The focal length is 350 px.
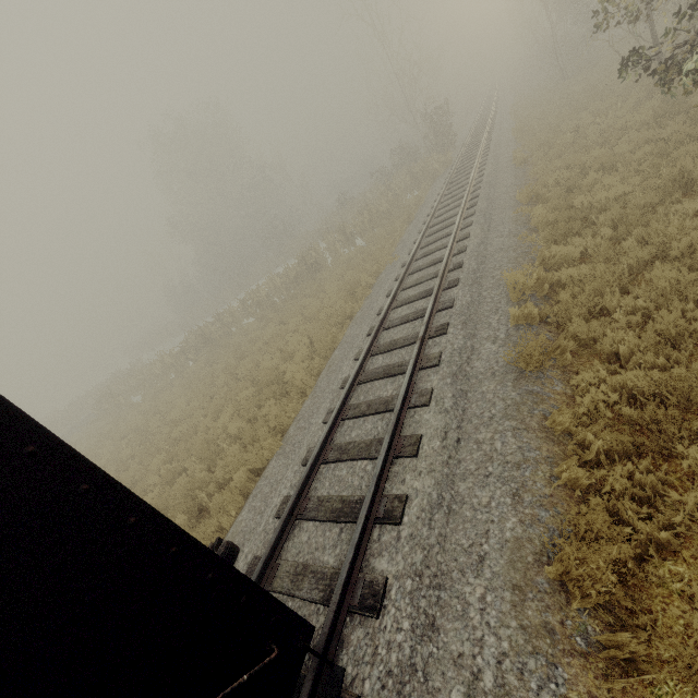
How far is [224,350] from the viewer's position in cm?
1895

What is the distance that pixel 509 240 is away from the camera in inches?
378

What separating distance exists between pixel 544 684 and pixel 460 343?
5.03 m

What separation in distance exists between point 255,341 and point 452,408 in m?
13.8

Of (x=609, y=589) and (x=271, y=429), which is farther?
(x=271, y=429)

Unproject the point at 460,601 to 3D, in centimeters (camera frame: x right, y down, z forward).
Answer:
(115, 260, 359)

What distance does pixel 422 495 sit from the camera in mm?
4672

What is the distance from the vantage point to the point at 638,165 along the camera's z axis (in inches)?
368

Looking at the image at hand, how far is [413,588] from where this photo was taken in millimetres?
3846

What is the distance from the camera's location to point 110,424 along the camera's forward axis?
68.1ft

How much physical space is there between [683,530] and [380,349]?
596cm

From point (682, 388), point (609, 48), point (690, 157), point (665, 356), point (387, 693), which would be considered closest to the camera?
point (387, 693)

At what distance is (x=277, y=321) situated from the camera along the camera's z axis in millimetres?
18000

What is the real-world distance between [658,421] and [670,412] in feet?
2.01

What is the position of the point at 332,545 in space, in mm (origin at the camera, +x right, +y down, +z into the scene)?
(-235, 2737, 4852)

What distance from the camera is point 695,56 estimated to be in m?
6.89

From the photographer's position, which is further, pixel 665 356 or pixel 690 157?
pixel 690 157

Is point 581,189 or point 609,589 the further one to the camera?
point 581,189

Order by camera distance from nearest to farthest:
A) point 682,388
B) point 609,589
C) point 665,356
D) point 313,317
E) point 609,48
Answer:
point 609,589, point 682,388, point 665,356, point 313,317, point 609,48

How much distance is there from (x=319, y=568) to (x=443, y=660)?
1839 mm

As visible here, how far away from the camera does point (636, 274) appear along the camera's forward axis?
21.6 ft

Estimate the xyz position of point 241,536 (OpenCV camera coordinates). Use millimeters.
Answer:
(-1951, 3398, 6340)

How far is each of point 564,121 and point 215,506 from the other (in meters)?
21.0
